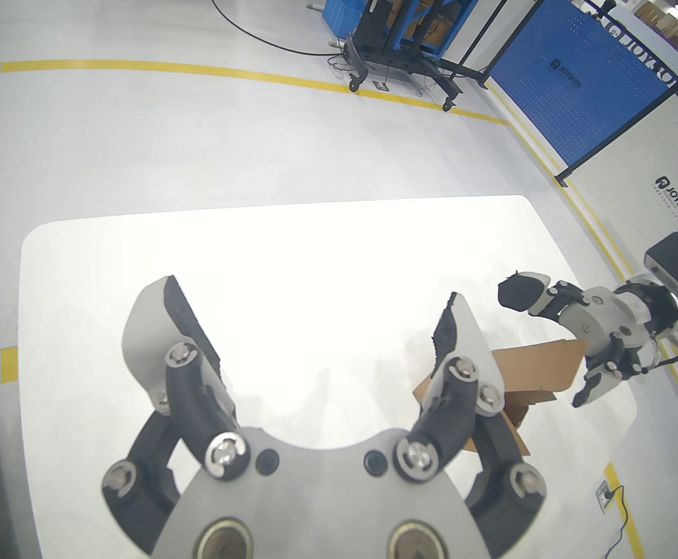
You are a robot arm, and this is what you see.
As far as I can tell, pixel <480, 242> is 51 cm from the camera.
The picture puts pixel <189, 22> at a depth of 155 cm.
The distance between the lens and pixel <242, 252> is 32 cm.
